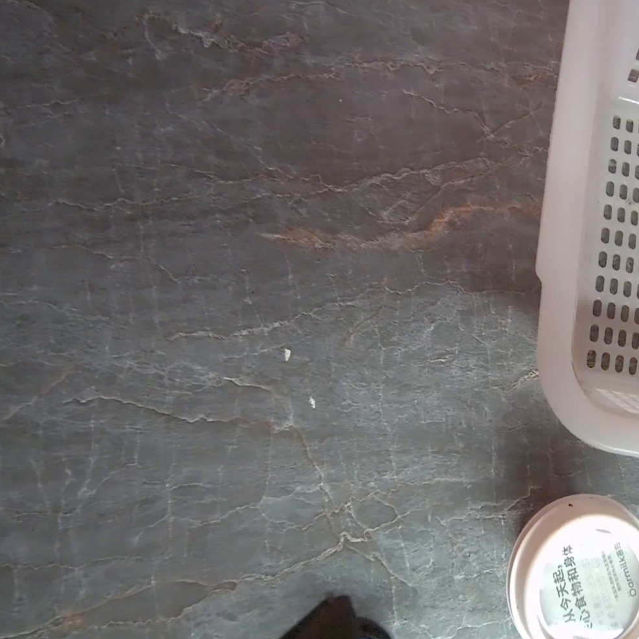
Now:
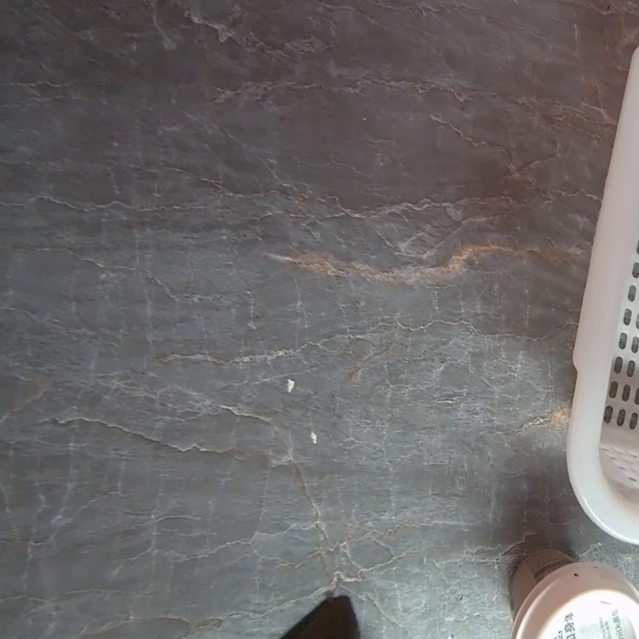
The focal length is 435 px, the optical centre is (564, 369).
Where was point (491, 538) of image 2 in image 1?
[495, 494]
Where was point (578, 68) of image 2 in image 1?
[544, 29]
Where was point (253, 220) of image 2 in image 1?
[243, 204]
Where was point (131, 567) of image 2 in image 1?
[150, 534]
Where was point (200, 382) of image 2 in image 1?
[204, 357]
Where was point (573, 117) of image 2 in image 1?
[543, 75]
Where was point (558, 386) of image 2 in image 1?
hidden
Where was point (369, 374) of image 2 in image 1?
[362, 338]
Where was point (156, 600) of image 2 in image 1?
[174, 565]
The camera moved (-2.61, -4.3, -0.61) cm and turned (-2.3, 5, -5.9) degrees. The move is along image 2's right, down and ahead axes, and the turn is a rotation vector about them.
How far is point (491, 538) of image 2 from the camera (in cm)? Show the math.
Match in image 1: (495, 494)
Lens distortion: small, but non-square pixels can throw off triangulation
Estimated depth ≈ 26.6 cm
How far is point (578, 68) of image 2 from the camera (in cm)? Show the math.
Match in image 1: (544, 29)
Lens distortion: small, but non-square pixels can throw off triangulation
Estimated depth ≈ 30.2 cm
